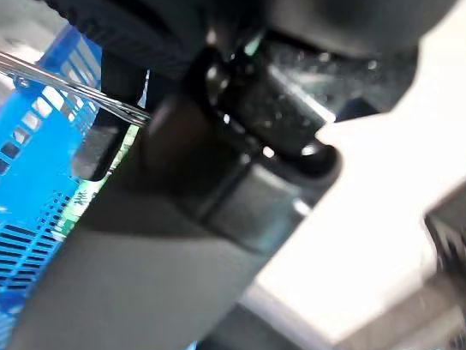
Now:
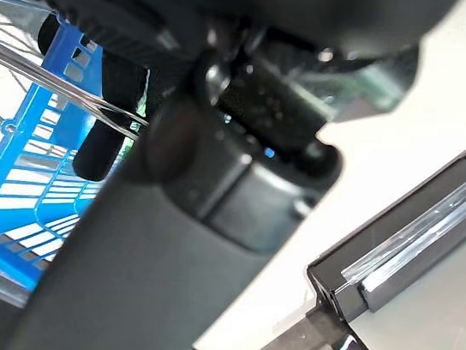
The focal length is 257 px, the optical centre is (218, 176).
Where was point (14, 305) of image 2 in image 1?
hidden
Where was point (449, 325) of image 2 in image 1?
out of view
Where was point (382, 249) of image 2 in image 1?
out of view
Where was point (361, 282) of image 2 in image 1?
out of view
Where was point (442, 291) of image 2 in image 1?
out of view
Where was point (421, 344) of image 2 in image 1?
out of view
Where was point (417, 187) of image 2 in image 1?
out of view
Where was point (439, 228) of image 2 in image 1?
out of view
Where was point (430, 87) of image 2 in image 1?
out of view
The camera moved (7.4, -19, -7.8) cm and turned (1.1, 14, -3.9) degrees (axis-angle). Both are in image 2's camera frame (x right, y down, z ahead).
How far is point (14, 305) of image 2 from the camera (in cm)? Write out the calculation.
Same point in image 1: hidden, so can't triangulate
Depth by eye ≈ 49.7 cm
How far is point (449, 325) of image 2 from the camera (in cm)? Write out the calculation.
Same point in image 1: out of view, so can't triangulate
Depth by eye ≈ 96.8 cm
